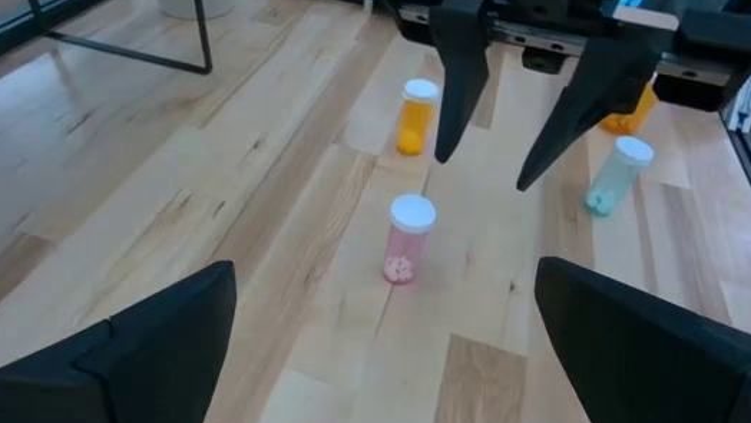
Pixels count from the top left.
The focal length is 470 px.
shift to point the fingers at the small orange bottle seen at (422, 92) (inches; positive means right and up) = (+2.0, +0.4)
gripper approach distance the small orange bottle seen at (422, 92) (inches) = 11.0
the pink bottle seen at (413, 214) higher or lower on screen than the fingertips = higher
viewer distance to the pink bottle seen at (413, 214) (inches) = 10.7
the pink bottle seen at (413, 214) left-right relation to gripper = right
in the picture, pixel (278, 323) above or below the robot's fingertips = below
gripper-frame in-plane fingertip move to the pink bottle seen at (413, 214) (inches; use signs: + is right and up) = (+1.2, -1.8)
